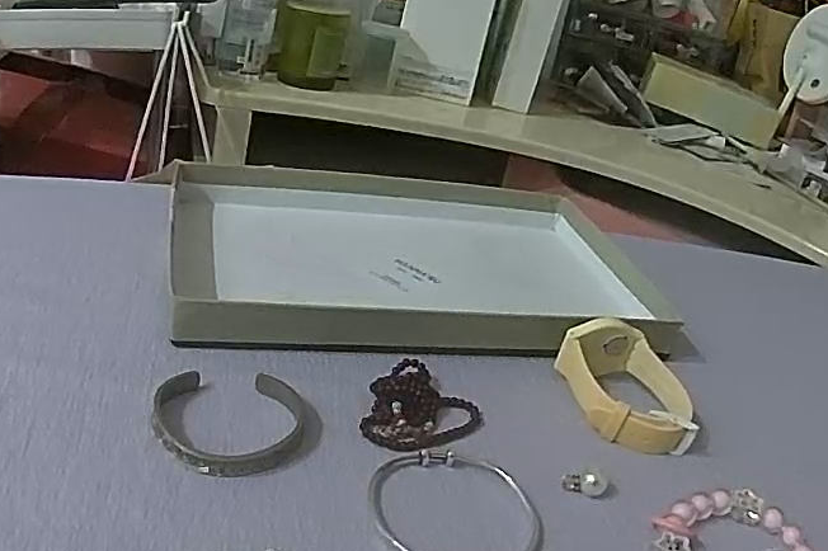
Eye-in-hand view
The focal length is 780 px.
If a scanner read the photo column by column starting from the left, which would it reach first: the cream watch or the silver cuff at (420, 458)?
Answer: The silver cuff.
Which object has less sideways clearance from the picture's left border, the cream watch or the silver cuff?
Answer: The silver cuff.
